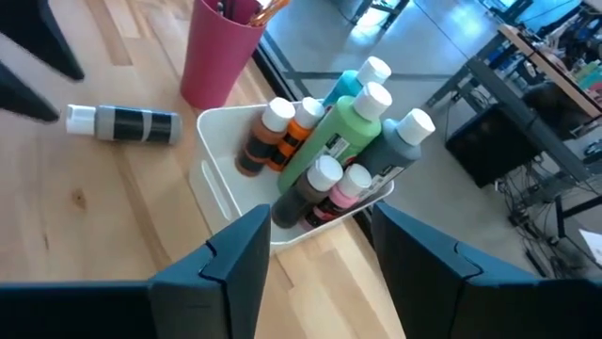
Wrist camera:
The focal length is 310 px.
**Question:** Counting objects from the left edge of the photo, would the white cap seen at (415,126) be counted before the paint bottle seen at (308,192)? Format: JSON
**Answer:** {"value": "no"}

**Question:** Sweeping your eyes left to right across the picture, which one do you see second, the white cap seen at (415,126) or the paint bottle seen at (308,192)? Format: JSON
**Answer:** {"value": "the white cap"}

